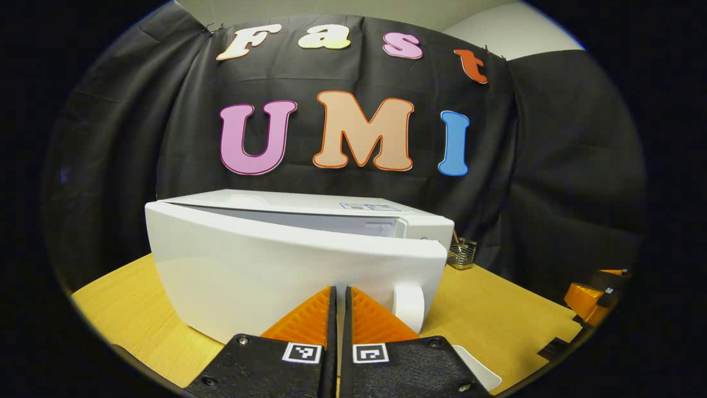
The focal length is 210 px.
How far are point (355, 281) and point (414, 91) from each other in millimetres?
775

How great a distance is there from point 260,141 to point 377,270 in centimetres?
63.9

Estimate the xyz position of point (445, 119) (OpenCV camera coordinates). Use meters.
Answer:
(0.359, -0.347, 0.678)

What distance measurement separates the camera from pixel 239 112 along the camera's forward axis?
586 millimetres

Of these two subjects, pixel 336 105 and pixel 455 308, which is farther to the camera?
pixel 336 105

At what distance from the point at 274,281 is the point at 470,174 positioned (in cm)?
82.1

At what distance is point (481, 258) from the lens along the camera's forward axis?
83.2 centimetres

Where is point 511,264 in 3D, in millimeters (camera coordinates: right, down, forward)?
(826, 380, 772)

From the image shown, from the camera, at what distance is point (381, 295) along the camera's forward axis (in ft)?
0.475

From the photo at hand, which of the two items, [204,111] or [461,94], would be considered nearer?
[204,111]

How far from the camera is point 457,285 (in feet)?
1.561

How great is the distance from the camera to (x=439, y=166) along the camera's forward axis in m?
0.705

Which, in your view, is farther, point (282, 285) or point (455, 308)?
point (455, 308)

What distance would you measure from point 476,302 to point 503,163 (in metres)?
0.720

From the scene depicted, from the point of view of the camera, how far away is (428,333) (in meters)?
0.285

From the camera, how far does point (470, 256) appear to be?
0.586m

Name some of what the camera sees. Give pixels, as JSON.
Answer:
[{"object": "white microwave", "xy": [318, 215]}, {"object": "handle", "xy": [409, 305]}, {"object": "white tray", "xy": [478, 367]}]

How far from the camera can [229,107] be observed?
580 mm
